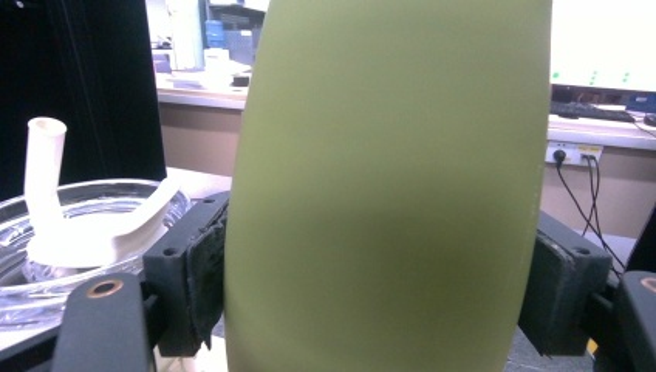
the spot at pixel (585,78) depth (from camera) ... 140 centimetres.
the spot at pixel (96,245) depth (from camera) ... 13 centimetres.
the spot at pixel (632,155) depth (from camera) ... 117 centimetres.
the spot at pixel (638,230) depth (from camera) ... 126 centimetres.
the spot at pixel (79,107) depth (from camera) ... 120 centimetres.
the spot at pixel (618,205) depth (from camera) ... 125 centimetres.
